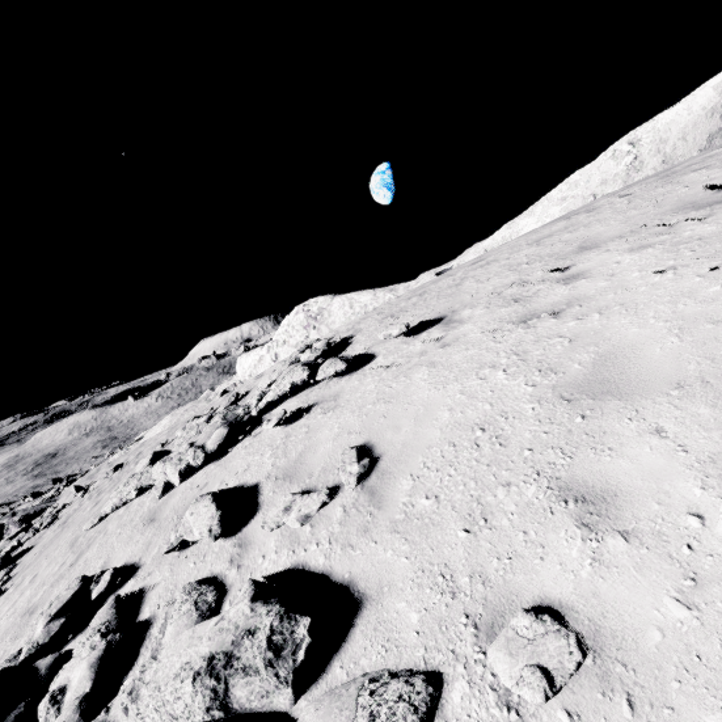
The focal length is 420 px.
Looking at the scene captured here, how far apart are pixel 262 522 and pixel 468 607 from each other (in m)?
3.01

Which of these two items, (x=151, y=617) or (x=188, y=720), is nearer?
(x=188, y=720)

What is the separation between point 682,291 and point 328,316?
14.1 meters

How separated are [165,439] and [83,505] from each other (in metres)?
3.73

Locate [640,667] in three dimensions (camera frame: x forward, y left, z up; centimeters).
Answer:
(225, -152, -167)

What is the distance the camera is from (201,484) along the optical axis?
26.2ft

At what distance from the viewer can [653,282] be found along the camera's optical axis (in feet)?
16.4

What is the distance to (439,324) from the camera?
809 centimetres

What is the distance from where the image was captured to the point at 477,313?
24.3 ft

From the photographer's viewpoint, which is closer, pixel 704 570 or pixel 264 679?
pixel 704 570

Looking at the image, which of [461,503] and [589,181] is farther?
[589,181]

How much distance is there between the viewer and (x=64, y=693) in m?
4.50

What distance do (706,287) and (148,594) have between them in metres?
7.79

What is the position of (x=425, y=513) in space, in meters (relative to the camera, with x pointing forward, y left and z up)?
(3.98, -0.61, -1.47)

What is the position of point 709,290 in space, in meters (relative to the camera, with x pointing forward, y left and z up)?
(4.25, -3.37, 0.67)

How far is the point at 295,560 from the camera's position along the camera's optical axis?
4.43 m

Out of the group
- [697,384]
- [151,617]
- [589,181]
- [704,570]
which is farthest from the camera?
[589,181]

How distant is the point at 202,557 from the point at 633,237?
7.84 metres

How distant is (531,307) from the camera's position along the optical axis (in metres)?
6.35

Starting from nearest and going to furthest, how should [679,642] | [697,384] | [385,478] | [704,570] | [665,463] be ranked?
[679,642] < [704,570] < [665,463] < [697,384] < [385,478]

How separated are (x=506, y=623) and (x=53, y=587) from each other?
9.78 m

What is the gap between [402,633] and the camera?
3.12 m

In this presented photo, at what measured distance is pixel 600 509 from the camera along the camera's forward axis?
307cm
